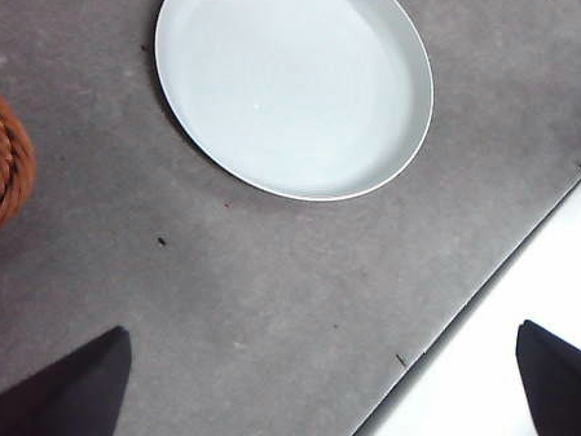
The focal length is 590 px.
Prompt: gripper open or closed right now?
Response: Open

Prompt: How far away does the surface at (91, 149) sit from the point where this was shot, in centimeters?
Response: Depth: 34.1 cm.

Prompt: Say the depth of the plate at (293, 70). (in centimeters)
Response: About 39.2 cm.

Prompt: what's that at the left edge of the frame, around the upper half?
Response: It's part of an orange-brown woven or braided item, mostly out of frame.

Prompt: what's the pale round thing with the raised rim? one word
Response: Plate

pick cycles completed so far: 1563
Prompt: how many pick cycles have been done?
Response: 1563 pick cycles

